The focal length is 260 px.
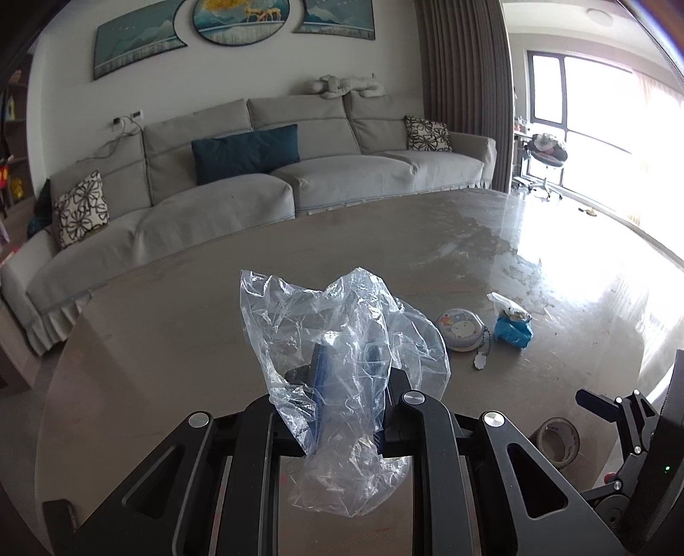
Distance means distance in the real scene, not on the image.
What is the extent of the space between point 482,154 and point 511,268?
178.0cm

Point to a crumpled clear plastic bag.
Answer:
(342, 324)

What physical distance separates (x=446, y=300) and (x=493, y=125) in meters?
2.227

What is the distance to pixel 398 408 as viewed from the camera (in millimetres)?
79

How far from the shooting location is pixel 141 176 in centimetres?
113.2

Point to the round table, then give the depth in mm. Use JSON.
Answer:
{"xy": [170, 308], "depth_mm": 336}

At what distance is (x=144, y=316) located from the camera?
0.322 metres

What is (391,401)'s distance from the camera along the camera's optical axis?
0.082 metres

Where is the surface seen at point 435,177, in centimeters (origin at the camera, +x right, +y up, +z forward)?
(57.2, 68.0, 146.1)

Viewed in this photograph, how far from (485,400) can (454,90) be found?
2635 millimetres

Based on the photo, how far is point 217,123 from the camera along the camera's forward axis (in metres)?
1.292

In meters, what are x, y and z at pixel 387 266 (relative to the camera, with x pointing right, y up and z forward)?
(0.066, 0.031, 0.385)

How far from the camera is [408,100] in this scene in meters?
1.908

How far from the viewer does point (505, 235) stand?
18.37 inches

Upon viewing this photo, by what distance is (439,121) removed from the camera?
6.759 feet

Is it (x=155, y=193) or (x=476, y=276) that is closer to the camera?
(x=476, y=276)

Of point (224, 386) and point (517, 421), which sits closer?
point (517, 421)

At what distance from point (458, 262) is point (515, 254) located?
0.131 metres

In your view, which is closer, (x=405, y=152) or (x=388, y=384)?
(x=388, y=384)
